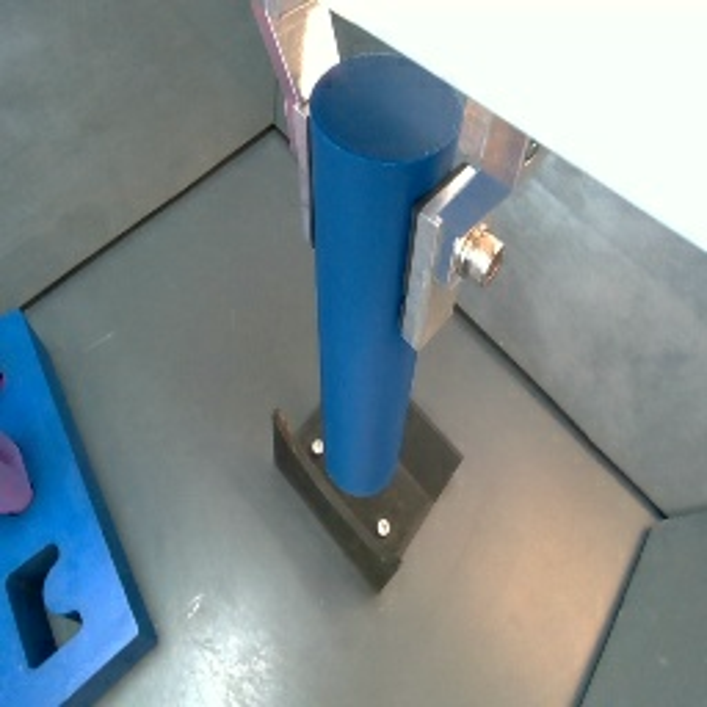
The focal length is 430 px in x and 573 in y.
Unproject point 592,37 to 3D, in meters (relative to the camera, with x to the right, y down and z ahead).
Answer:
(0.036, -0.035, 0.063)

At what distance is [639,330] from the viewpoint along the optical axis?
359 mm

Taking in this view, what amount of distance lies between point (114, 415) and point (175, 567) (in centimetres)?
11.8

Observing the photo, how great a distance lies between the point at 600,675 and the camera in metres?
0.334

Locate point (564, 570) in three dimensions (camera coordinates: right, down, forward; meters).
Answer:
(0.189, 0.138, 0.370)

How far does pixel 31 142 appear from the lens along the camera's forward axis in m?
0.393

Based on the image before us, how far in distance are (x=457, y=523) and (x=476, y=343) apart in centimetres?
14.8

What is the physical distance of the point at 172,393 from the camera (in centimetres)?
39.2

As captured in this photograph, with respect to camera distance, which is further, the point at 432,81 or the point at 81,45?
the point at 81,45

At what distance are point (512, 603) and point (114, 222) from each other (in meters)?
0.465

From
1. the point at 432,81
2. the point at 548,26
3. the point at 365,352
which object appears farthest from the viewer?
the point at 365,352

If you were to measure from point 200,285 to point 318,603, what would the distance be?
259mm

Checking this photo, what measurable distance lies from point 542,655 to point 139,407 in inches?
14.65

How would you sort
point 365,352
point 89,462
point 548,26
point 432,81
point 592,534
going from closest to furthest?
point 548,26 < point 432,81 < point 365,352 < point 89,462 < point 592,534

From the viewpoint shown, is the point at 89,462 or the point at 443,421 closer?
the point at 89,462

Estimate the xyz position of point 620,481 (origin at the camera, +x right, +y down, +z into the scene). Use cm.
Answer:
(26.2, 9.0, 40.9)

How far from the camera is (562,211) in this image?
38.3 centimetres

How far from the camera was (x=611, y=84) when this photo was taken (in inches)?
2.45

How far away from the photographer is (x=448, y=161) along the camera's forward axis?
119 mm

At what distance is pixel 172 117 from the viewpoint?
46.5cm

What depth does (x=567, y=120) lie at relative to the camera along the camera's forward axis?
6.7 cm

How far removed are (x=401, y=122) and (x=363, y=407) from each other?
0.084 meters

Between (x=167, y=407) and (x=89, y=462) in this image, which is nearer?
(x=89, y=462)
